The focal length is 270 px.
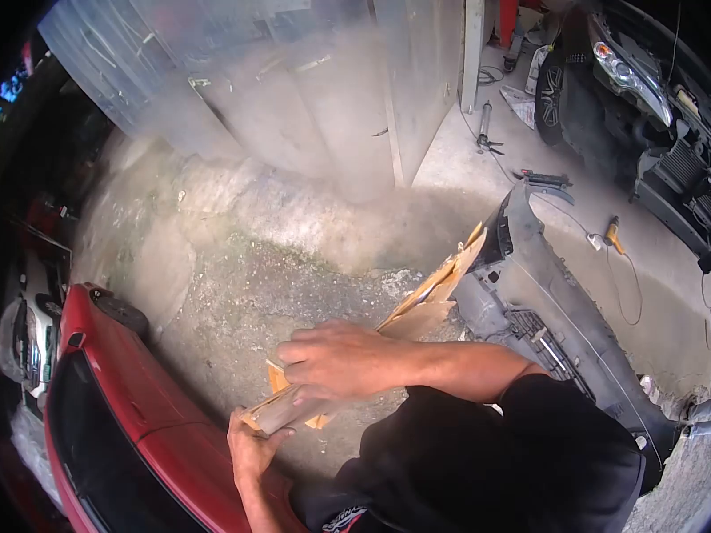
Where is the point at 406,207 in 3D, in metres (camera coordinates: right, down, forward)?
(0.317, -0.370, 1.651)

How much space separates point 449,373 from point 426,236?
1344 mm

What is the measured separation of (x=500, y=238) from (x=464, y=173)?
926mm

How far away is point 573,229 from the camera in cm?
128.2

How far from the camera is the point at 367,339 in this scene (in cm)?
29.2

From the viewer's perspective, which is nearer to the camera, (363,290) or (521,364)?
(521,364)

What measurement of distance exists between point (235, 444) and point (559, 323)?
5.247 feet

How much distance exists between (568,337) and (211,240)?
9.054 ft

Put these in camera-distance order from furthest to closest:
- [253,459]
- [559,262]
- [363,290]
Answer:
[363,290] → [559,262] → [253,459]

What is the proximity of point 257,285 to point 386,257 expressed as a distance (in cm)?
93.7

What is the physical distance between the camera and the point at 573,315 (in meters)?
1.081

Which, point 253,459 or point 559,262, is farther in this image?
point 559,262

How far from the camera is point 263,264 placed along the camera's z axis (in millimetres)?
1928

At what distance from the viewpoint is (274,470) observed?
49.51 inches

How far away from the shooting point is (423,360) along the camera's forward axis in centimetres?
28.6

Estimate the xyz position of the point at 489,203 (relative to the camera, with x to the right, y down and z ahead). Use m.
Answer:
(0.832, -0.401, 1.517)

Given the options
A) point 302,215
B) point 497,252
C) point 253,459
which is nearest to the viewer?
point 253,459

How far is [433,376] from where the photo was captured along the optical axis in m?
0.282

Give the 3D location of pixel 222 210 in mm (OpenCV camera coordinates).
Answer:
(-1182, -500, 2168)

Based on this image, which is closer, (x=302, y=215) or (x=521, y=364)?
(x=521, y=364)

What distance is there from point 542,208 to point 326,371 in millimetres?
1746

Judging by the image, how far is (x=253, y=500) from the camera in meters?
0.303

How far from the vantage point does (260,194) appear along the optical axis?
204.0cm
